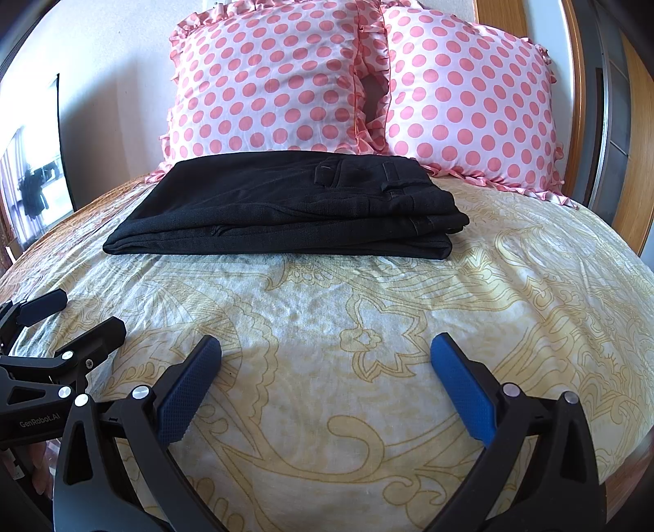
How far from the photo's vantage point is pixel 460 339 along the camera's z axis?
4.54 inches

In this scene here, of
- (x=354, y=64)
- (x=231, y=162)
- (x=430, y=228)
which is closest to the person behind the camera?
(x=430, y=228)

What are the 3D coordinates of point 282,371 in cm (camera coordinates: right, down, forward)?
(-2.0, 4.7, 10.5)

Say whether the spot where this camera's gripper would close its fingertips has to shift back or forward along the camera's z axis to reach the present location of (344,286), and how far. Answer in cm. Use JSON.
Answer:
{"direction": "forward", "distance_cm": 2.4}

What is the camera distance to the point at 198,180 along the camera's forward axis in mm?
273

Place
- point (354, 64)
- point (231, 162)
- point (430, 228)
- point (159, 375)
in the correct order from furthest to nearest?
point (354, 64) → point (231, 162) → point (430, 228) → point (159, 375)

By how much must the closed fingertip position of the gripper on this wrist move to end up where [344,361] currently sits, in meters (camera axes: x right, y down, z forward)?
(0.007, 0.006, -0.019)

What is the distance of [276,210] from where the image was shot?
0.545 feet

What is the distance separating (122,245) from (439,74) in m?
0.52

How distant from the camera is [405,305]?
0.14 meters

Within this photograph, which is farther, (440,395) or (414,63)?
(414,63)

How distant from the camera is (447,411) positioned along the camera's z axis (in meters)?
0.09

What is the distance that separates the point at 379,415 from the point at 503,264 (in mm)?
156

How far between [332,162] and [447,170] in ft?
0.74

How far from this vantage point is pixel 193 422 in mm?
80

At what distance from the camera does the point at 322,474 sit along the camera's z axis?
2.63 inches

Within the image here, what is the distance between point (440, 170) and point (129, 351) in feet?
1.57

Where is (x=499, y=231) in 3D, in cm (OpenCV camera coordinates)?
(17.6, -3.7, 21.2)

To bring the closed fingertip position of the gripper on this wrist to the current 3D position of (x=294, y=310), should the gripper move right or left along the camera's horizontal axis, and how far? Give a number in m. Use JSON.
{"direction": "left", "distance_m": 0.019}

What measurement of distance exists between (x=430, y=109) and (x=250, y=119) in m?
0.32

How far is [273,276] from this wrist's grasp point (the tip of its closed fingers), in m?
0.06

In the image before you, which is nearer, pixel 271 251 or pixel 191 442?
pixel 191 442

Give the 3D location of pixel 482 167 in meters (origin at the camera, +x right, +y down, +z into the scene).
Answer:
(0.281, -0.180, 0.365)

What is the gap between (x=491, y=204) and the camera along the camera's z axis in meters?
0.28

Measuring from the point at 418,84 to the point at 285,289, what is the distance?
1.406ft

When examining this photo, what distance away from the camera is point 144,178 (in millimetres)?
484

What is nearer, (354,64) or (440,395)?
(440,395)
